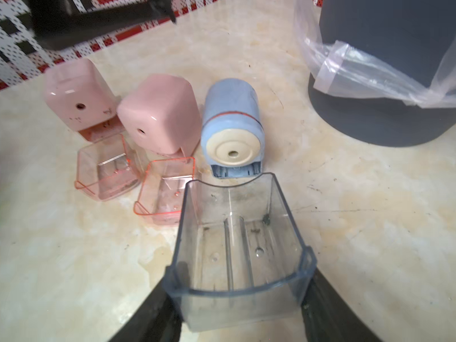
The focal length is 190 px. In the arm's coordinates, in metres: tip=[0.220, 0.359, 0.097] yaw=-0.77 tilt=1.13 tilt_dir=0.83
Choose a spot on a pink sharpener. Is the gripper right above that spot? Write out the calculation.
Pink sharpener: pixel (159, 115)
Going straight down, the gripper lands at: (246, 299)
Error right in the image ≈ -0.079 m
Error up in the image ≈ 0.129 m
Image right, in the arm's axes = (cos(yaw), sin(yaw)) = (cos(-0.77), sin(-0.77)) = (0.718, -0.696)
Image up, in the arm's axes = (-sin(yaw), cos(yaw)) = (0.696, 0.718)
Move = error right × image right + error up × image up = -0.079 × (0.718, -0.696) + 0.129 × (0.696, 0.718) = (0.033, 0.148) m
New position = tip + move = (0.220, 0.359) + (0.033, 0.148) = (0.253, 0.507) m
Length of the move = √(0.033² + 0.148²) = 0.152 m
Lined up (within 0.02 m)? 0.152 ≥ 0.02, so no
